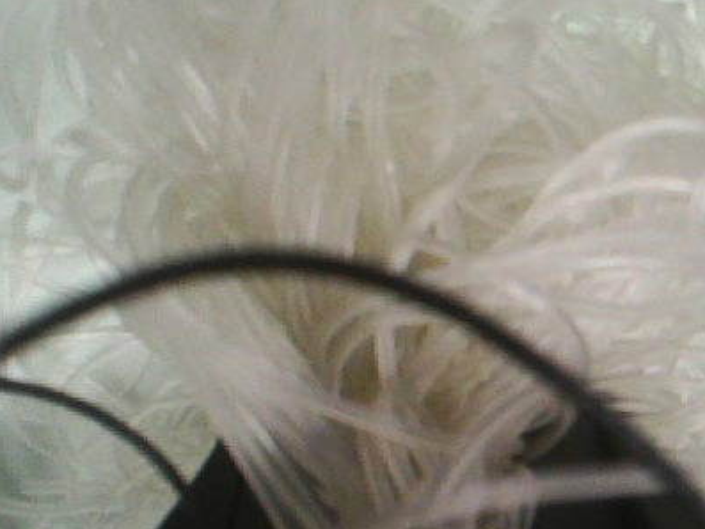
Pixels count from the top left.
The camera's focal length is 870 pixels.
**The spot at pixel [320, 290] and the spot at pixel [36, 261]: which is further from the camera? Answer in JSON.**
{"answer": "spot at pixel [36, 261]"}

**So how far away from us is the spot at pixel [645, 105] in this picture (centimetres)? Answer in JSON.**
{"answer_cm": 13.7}

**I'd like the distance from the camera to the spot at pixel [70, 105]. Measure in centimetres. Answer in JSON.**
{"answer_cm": 14.2}

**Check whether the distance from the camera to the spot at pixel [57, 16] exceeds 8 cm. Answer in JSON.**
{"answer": true}

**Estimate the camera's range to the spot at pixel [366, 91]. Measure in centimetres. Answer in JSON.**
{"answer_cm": 12.0}

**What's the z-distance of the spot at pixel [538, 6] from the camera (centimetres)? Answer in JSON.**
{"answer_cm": 13.8}

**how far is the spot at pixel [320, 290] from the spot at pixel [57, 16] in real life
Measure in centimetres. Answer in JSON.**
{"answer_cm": 6.3}

